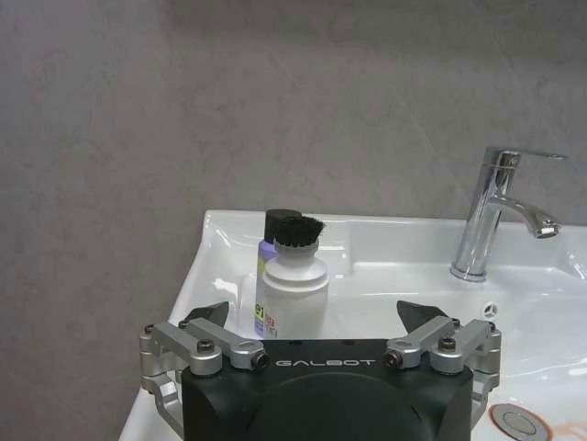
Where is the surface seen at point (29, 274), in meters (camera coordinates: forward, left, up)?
(0.535, 0.397, -0.073)

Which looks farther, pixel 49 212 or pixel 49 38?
pixel 49 212

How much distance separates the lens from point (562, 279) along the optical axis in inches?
22.37

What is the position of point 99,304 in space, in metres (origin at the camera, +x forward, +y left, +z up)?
(0.562, 0.306, -0.124)

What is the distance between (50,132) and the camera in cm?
48.3

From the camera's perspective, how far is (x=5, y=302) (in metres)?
0.543

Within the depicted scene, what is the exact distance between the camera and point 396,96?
52.2 centimetres

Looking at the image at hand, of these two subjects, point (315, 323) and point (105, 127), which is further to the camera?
point (105, 127)

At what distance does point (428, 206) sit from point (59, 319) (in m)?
0.612

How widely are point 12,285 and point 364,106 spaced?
0.588 meters

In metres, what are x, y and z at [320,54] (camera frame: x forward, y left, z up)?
(0.494, -0.035, 0.234)

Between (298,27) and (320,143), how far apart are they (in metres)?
0.157

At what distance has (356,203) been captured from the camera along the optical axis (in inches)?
22.12

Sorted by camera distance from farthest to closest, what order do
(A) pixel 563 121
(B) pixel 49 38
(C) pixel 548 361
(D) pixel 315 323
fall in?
1. (A) pixel 563 121
2. (C) pixel 548 361
3. (B) pixel 49 38
4. (D) pixel 315 323

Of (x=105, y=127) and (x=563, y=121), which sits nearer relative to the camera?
(x=105, y=127)

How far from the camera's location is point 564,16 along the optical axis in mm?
518

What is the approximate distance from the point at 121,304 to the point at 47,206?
181mm

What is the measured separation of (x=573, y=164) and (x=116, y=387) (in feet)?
2.788

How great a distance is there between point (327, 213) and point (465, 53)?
30.5 centimetres

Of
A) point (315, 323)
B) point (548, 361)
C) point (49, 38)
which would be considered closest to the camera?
point (315, 323)

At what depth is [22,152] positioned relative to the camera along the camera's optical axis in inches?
19.13

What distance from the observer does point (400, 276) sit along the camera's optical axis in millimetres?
528

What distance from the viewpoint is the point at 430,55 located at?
0.511m
